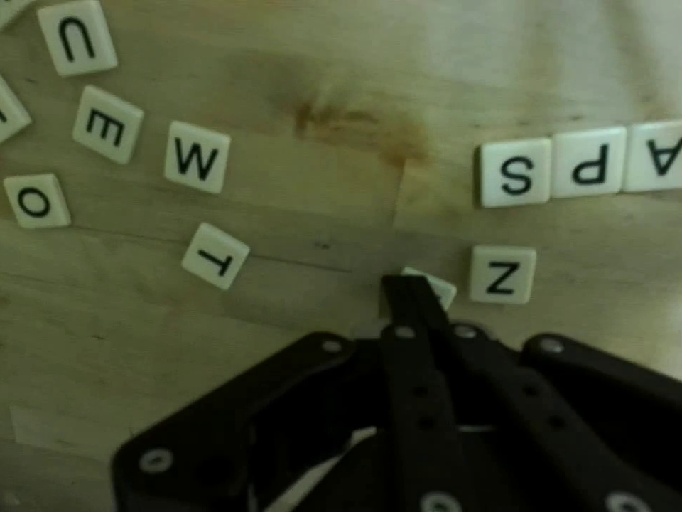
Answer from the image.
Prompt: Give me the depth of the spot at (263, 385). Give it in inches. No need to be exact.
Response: approximately 4 inches

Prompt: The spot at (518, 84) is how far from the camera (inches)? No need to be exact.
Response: approximately 6 inches

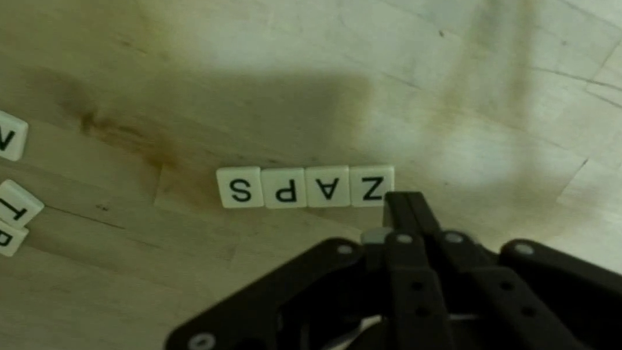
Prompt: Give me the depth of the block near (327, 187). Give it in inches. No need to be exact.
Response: approximately 7 inches

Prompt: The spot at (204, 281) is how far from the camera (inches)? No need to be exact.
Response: approximately 9 inches

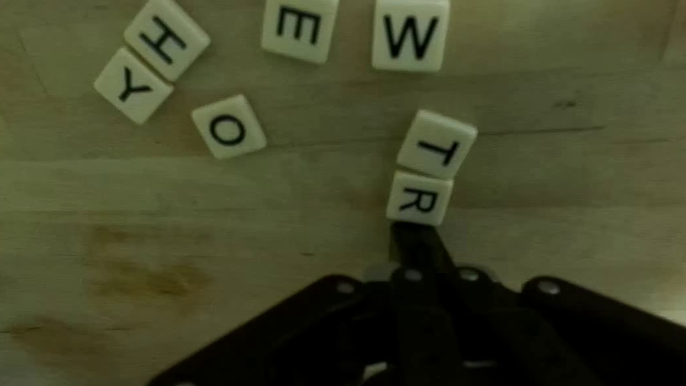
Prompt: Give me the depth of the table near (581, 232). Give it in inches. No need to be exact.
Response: approximately 6 inches

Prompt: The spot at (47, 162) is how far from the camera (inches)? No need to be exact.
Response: approximately 7 inches

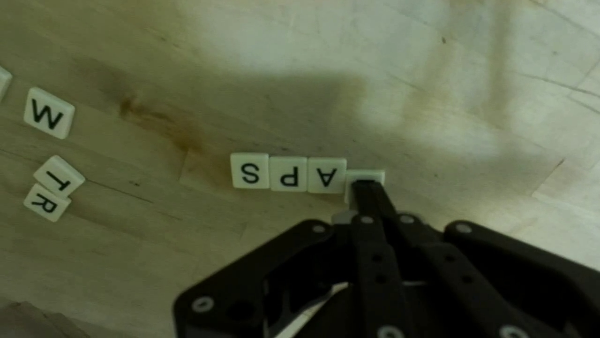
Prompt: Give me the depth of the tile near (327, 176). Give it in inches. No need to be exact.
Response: approximately 7 inches

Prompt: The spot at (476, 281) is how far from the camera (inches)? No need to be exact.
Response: approximately 3 inches

